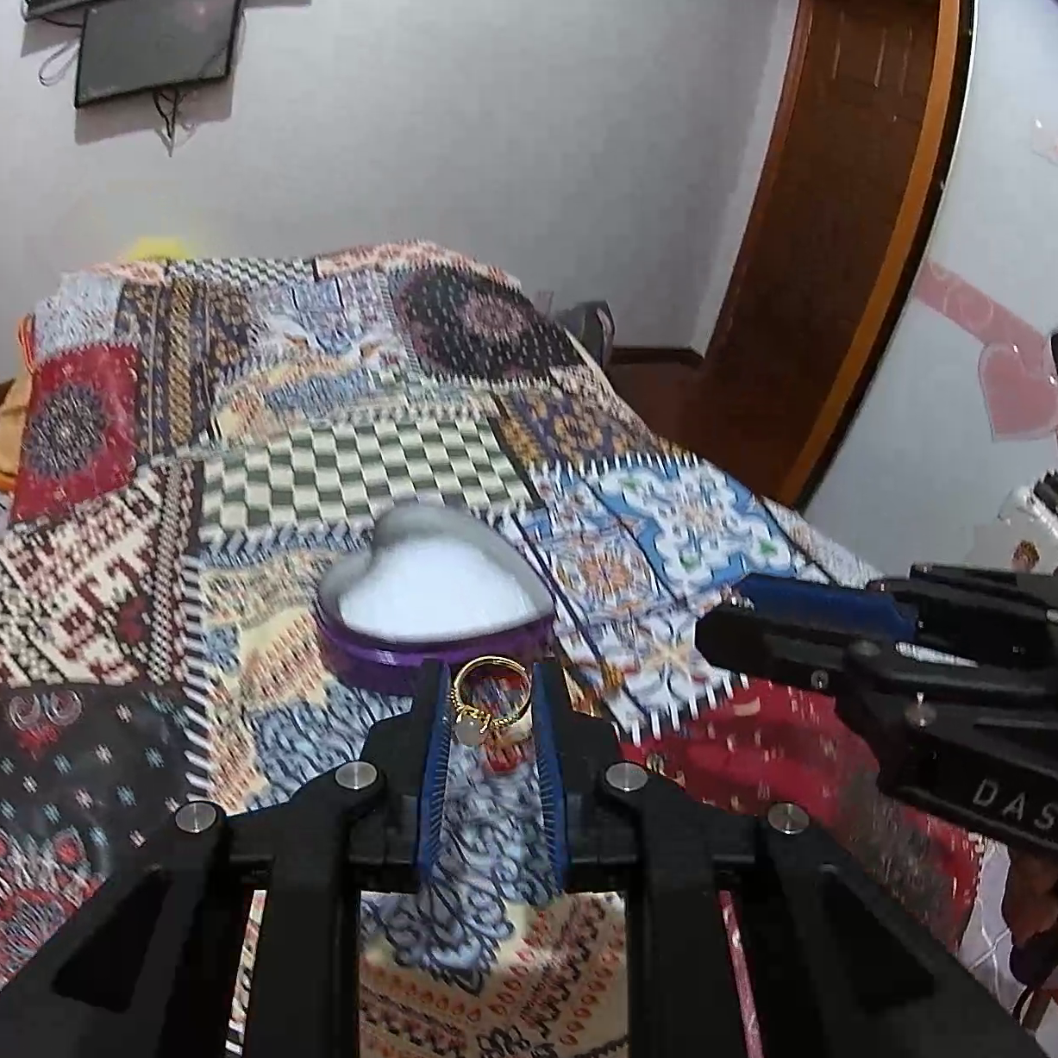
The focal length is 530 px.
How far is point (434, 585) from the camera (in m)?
0.24
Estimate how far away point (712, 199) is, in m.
1.64
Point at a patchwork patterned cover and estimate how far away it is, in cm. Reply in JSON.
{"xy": [121, 661], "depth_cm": 20.0}
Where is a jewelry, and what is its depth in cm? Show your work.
Location: (475, 723)
Endpoints: (491, 655), (491, 735)
Size in pixels = 735 − 655 = 80 px
True size ≈ 3.2 cm
Depth = focal length × true size ÷ size in pixels = 530 × 3.2 ÷ 80 = 21.2 cm
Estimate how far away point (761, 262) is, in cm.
168.1
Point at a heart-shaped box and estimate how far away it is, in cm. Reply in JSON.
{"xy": [370, 661], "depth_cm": 20.0}
